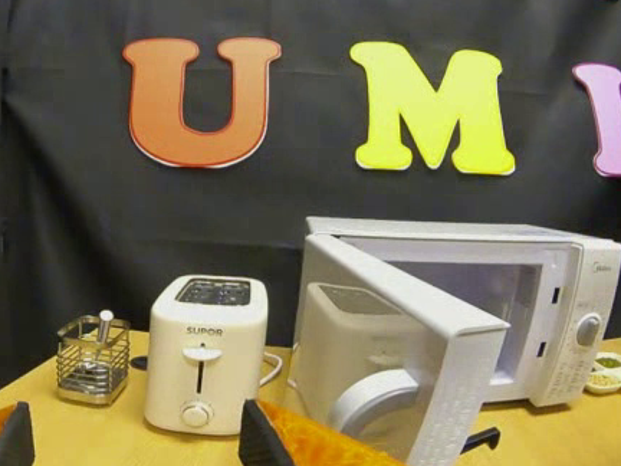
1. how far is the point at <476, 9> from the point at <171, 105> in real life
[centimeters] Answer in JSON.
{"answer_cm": 72.7}
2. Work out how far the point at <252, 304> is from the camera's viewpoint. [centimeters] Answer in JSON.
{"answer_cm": 47.8}
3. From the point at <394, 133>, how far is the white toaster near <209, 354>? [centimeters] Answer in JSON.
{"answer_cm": 63.7}
